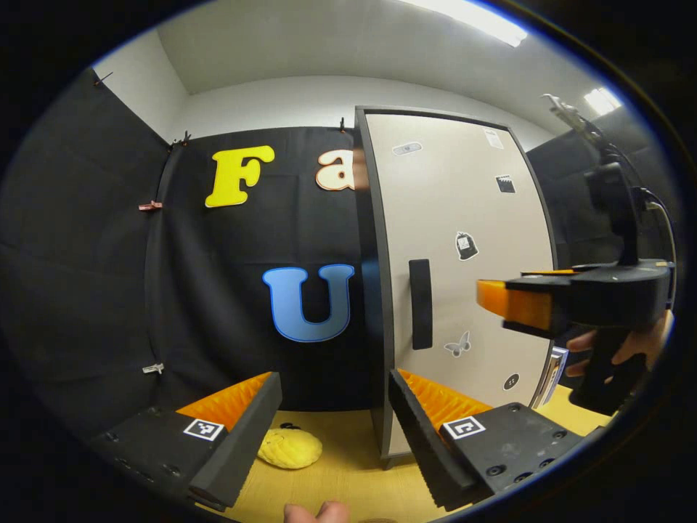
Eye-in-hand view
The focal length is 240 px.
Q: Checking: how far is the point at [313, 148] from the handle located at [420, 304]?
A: approximately 87.3 centimetres
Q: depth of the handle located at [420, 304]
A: approximately 33.4 centimetres
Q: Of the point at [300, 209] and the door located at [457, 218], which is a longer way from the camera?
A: the point at [300, 209]
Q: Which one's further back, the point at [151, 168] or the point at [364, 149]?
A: the point at [151, 168]
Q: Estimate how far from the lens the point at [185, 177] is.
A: approximately 73.7 centimetres
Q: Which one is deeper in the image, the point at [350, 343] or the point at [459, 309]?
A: the point at [350, 343]
